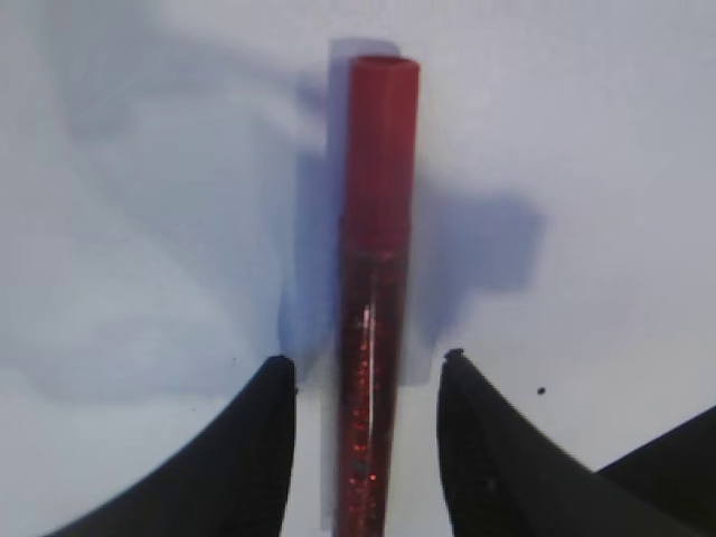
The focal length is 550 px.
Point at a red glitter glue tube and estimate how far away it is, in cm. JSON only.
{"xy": [384, 81], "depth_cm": 8.6}
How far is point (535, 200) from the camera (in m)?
0.111
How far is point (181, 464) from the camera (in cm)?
7.8
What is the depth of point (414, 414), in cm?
13.7
